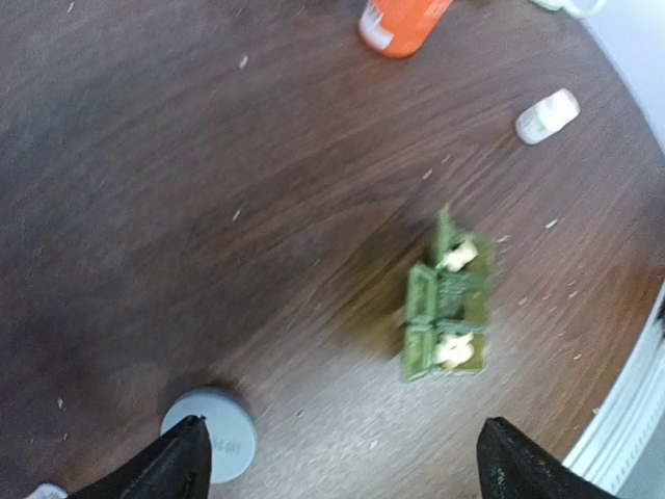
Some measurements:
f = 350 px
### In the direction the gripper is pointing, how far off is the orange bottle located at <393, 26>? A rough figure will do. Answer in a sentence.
The along-axis distance from the fingertips to the orange bottle located at <393, 26> works out to 0.20 metres.

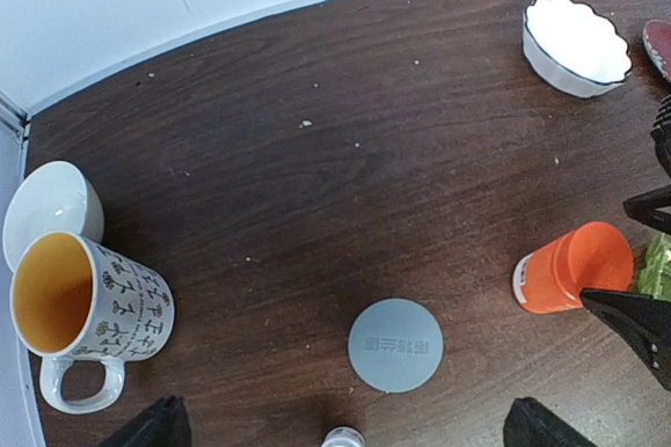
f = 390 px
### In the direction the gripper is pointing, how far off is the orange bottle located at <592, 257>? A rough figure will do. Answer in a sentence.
The along-axis distance from the fingertips to the orange bottle located at <592, 257> works out to 0.12 metres.

